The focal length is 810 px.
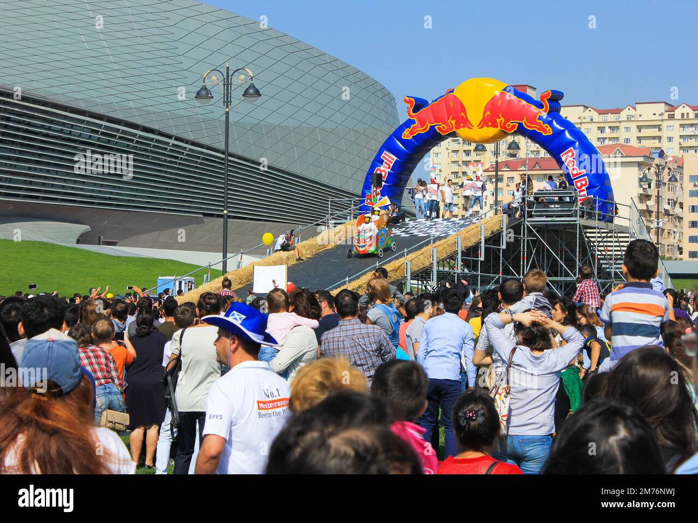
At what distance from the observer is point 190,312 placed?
308 inches

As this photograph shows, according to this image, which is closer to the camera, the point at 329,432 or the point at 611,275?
the point at 329,432

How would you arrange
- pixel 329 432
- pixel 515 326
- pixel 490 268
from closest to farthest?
pixel 329 432 → pixel 515 326 → pixel 490 268

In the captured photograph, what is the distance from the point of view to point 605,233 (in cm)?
2577

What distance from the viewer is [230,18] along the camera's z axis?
57912mm

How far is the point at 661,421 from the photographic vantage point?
3586mm

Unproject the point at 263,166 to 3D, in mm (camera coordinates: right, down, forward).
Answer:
(-5609, -6198, 52983)

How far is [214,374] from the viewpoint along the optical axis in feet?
24.0

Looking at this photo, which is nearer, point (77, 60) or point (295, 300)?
point (295, 300)

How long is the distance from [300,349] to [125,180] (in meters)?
43.2

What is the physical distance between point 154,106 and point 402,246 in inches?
1119

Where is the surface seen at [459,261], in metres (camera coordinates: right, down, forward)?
(3.03, -0.01, 22.38)

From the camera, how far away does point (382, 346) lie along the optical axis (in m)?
6.97

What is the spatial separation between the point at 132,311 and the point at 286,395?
942cm

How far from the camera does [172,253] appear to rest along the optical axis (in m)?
47.6

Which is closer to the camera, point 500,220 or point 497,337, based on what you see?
point 497,337

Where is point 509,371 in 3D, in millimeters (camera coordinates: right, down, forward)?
(1152, 792, 5836)

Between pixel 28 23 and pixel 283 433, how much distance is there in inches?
2110

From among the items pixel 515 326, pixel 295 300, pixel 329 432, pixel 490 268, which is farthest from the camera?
pixel 490 268

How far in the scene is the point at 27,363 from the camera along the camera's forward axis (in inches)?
148

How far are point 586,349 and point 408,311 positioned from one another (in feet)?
7.31

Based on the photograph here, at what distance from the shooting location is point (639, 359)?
3.63 meters

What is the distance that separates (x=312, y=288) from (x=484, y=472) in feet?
59.6
